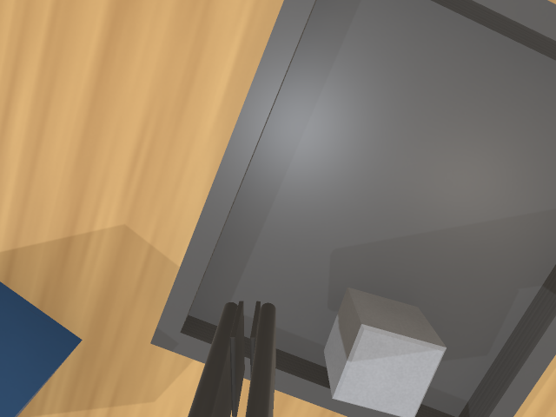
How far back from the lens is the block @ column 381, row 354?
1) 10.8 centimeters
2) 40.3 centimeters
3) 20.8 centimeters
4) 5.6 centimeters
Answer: 1
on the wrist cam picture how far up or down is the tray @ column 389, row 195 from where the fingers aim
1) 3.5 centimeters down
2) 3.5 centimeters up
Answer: 2
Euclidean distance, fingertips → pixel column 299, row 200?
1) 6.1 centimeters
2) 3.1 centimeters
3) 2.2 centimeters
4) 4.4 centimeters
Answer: 4
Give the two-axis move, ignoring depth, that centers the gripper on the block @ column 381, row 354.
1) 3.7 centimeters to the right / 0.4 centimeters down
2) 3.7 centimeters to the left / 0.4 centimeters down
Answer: 1
